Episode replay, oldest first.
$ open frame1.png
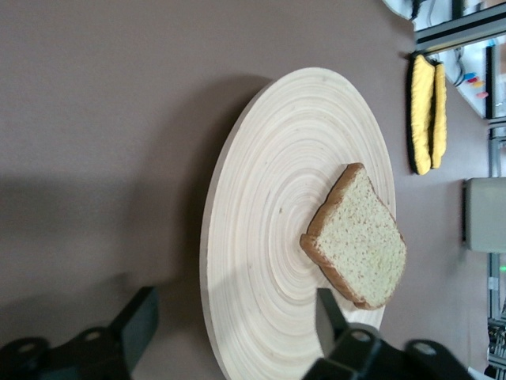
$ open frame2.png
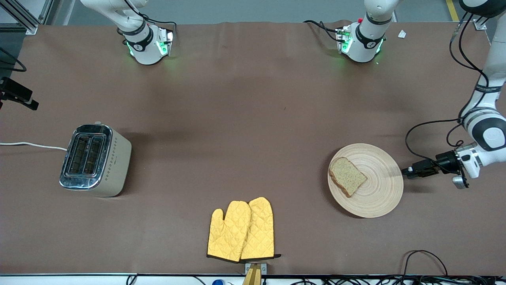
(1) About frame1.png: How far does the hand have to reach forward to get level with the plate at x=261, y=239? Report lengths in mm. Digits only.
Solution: 87
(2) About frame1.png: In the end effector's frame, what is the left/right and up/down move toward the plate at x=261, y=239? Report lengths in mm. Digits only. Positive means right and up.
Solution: +15, +18
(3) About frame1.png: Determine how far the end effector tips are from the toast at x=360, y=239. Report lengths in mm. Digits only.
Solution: 206
